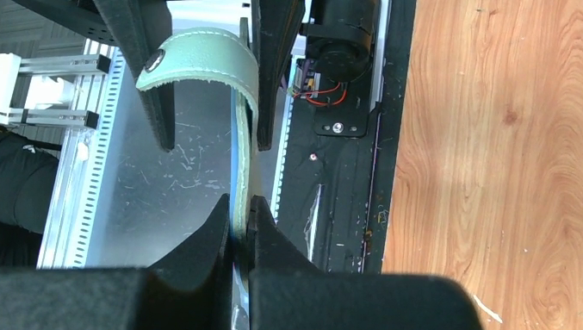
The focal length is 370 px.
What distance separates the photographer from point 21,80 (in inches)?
29.96

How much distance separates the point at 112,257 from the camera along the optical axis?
0.599 meters

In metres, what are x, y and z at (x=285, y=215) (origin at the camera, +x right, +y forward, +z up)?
(-0.009, 0.501, -0.068)

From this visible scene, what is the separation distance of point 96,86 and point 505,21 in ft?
2.187

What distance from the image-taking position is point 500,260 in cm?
41.2

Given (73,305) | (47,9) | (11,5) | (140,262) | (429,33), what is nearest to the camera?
(73,305)

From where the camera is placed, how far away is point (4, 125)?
74.3 centimetres

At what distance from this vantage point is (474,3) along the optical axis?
46.3 centimetres

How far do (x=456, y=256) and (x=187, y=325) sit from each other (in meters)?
0.432

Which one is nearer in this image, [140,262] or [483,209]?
[483,209]

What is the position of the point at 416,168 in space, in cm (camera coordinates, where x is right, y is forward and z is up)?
(14.8, 45.6, -0.4)

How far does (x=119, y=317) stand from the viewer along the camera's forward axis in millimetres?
30

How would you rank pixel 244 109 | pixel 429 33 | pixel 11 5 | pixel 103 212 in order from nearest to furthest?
pixel 244 109, pixel 429 33, pixel 103 212, pixel 11 5

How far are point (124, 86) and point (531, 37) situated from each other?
61.7 centimetres

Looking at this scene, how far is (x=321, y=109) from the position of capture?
19.83 inches

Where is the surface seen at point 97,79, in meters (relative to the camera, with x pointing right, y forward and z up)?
(-0.374, 0.680, 0.164)

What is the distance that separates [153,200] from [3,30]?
2639mm

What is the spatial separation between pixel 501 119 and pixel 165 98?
0.404 m

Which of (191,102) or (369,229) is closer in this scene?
(369,229)

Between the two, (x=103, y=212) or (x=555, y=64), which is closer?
(x=555, y=64)

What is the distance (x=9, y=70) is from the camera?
0.735 meters

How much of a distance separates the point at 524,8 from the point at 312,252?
1.254ft

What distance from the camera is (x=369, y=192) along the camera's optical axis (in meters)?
0.474
